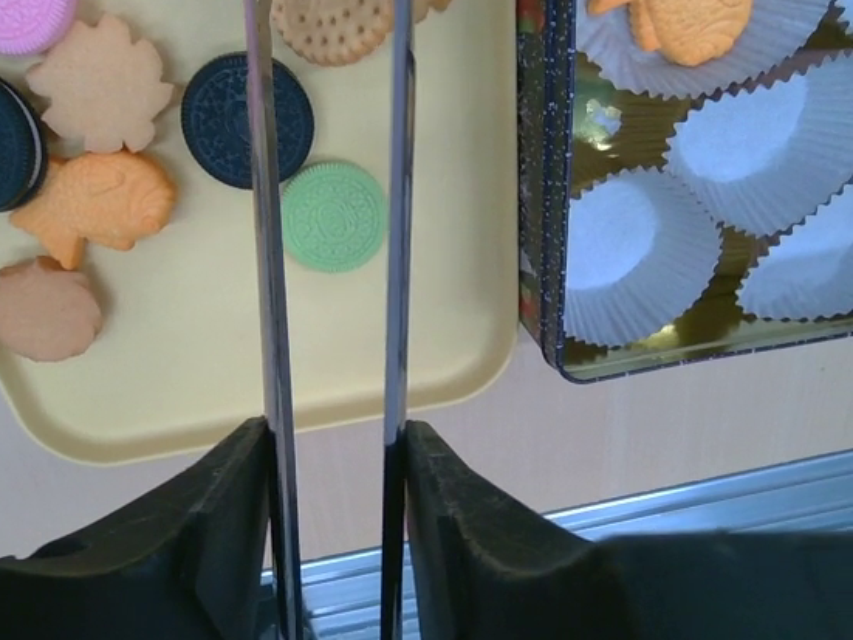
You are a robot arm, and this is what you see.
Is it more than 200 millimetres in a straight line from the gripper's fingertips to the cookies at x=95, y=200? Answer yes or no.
No.
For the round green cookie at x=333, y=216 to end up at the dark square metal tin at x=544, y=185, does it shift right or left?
right
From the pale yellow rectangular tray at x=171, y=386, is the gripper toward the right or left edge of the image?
right
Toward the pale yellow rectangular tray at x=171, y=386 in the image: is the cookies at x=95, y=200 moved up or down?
down
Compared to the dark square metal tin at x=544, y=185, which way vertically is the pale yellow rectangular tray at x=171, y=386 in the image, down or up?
down
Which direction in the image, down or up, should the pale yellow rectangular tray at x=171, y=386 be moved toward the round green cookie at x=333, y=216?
up
